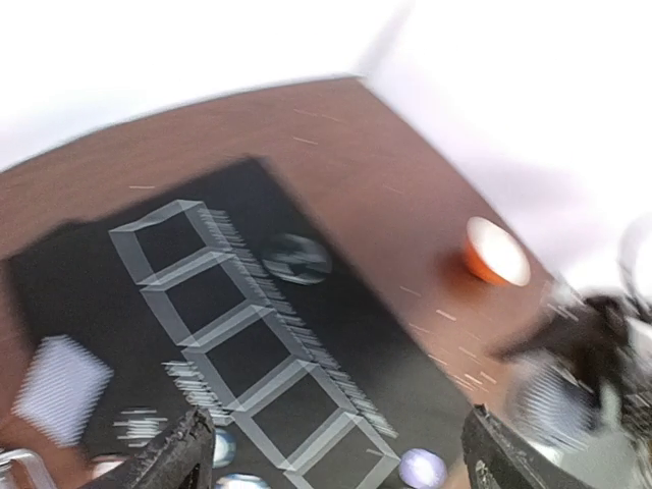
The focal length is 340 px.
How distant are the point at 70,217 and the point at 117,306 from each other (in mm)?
131

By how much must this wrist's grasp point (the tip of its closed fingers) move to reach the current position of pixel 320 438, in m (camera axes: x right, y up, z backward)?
(-0.016, -0.135, -0.222)

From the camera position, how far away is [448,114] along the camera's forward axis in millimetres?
742

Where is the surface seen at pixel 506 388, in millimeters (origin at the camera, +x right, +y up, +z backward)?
(265, -207, -459)

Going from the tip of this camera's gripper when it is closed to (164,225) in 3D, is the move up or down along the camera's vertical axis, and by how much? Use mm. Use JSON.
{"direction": "up", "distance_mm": 85}

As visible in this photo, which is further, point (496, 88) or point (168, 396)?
point (496, 88)

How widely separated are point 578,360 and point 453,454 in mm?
231

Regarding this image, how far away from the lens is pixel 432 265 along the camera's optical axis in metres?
0.527

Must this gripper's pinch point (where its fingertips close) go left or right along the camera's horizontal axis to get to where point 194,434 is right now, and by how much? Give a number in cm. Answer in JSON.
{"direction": "left", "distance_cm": 3.9}

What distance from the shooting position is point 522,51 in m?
0.559

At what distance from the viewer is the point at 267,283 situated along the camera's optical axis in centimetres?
38.4

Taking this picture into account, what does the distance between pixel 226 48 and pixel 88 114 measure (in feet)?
0.799

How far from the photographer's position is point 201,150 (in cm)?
44.7

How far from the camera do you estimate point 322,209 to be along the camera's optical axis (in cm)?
48.6

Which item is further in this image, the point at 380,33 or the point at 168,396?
the point at 380,33

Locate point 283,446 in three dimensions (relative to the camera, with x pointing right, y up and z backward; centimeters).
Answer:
(-5.1, -18.7, -29.6)

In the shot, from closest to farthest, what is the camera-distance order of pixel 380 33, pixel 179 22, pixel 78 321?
pixel 78 321 < pixel 179 22 < pixel 380 33

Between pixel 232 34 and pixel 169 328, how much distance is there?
0.451 m

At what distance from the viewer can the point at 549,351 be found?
19.3 centimetres

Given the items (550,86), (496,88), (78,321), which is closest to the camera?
(78,321)

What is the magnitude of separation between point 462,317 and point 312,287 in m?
0.245

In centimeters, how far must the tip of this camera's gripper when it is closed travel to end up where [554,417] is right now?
14.2

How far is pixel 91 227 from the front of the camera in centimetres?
31.0

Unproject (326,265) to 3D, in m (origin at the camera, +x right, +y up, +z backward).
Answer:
(-0.011, -0.013, -0.431)

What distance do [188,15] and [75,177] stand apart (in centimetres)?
26.7

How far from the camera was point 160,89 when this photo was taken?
43.6 centimetres

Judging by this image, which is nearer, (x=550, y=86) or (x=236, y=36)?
(x=236, y=36)
